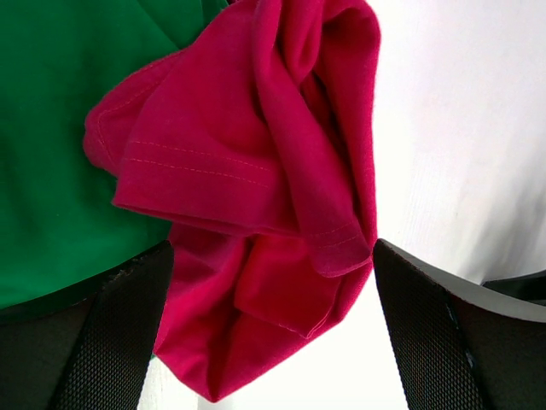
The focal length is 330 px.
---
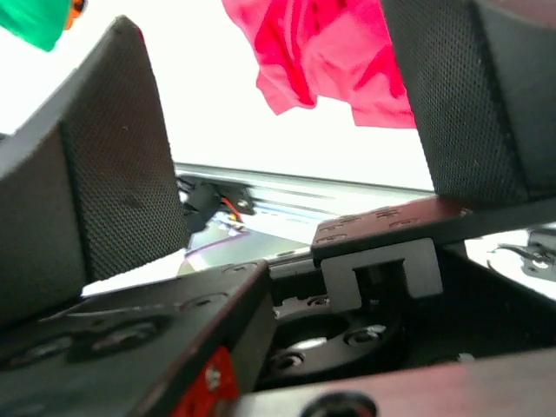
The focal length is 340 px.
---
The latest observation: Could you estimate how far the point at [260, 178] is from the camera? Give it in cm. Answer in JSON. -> {"estimate_cm": 43.1}
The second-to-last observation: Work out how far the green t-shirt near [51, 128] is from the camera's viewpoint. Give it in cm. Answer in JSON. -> {"estimate_cm": 14.2}
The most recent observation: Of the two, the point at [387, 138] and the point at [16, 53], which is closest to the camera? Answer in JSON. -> {"estimate": "point at [387, 138]"}
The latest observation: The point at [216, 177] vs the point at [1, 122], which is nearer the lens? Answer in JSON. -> {"estimate": "point at [216, 177]"}
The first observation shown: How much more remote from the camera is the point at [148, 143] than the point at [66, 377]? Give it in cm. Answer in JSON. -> {"estimate_cm": 4.4}
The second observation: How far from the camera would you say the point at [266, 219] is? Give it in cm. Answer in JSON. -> {"estimate_cm": 43.2}
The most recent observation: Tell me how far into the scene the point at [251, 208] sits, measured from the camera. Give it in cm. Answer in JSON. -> {"estimate_cm": 44.7}
